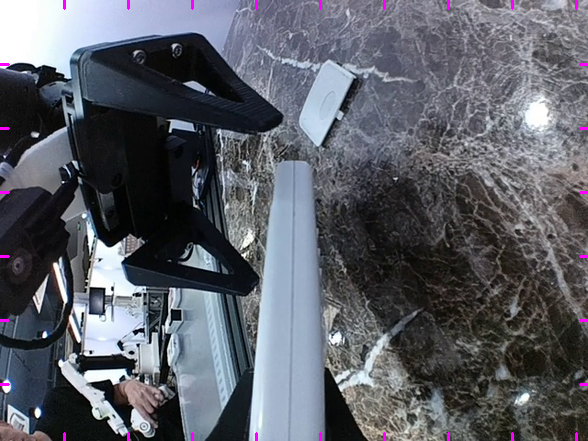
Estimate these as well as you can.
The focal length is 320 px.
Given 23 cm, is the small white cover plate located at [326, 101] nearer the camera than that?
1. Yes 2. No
1
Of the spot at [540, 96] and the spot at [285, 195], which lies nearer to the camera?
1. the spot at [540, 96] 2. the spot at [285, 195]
1
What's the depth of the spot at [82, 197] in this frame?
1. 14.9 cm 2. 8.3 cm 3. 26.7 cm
1
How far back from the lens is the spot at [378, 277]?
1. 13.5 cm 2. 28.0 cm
1
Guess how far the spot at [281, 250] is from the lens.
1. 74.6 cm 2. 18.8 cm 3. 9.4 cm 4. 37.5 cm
3
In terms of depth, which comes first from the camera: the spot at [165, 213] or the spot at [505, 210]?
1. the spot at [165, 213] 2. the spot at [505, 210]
2
